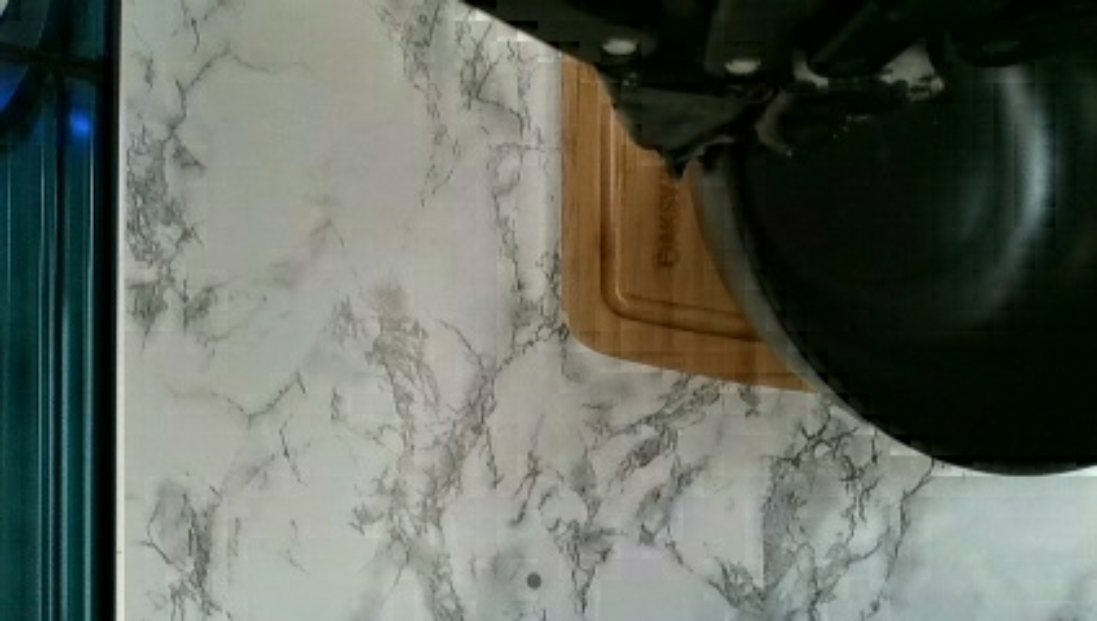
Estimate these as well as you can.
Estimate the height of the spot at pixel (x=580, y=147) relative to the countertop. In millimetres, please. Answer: 19 mm.
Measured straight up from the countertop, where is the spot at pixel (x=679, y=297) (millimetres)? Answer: 19 mm.
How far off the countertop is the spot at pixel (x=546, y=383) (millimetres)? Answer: 0 mm.
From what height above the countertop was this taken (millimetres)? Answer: 308 mm.
